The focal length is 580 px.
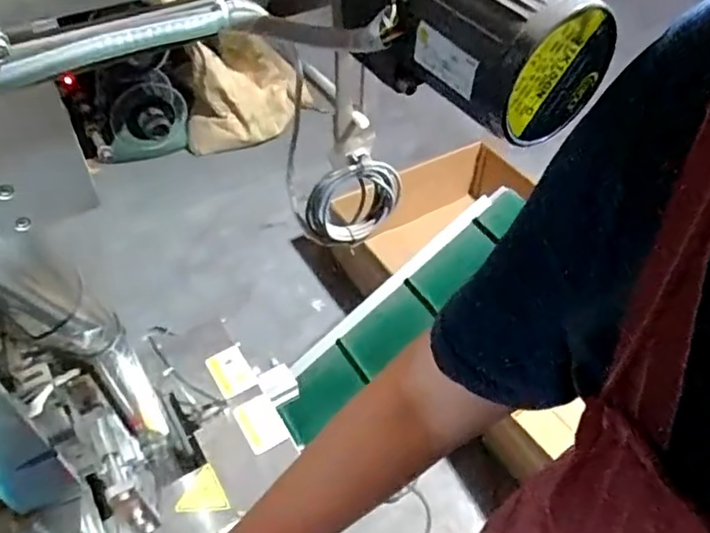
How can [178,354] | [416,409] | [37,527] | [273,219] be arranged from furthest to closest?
[273,219] → [178,354] → [37,527] → [416,409]

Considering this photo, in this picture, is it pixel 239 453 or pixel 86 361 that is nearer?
pixel 86 361

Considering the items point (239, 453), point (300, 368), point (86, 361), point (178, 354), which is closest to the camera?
point (86, 361)

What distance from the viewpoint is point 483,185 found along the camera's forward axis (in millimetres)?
1770

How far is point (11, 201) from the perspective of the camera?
339 mm

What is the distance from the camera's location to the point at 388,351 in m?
1.21

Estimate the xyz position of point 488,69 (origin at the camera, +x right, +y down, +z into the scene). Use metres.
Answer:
(0.055, -0.081, 0.237)

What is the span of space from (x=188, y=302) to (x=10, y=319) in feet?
3.67

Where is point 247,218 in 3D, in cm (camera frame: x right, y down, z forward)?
(-34.9, -15.4, 187.5)

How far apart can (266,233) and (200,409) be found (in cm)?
95.1

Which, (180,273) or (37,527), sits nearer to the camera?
(37,527)

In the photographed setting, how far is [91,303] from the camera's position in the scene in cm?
67.8

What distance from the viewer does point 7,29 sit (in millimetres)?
278

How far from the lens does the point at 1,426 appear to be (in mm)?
415

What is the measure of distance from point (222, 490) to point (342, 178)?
0.61 metres

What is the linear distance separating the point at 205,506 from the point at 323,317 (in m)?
0.81

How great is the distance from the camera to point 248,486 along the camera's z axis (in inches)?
34.90

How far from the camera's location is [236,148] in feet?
6.75

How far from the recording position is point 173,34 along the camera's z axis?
0.30 meters

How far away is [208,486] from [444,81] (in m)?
0.79

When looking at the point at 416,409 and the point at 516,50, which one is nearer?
the point at 516,50

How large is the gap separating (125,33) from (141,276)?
137.2 cm

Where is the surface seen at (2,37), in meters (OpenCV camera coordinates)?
(-0.163, -0.106, 0.270)
